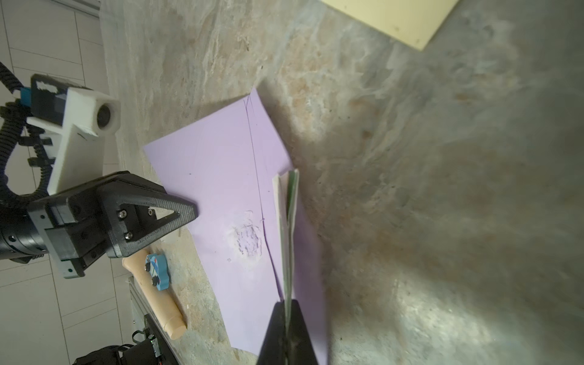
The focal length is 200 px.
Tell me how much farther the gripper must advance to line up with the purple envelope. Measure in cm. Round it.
About 12 cm.
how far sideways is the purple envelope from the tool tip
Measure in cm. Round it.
5 cm left.
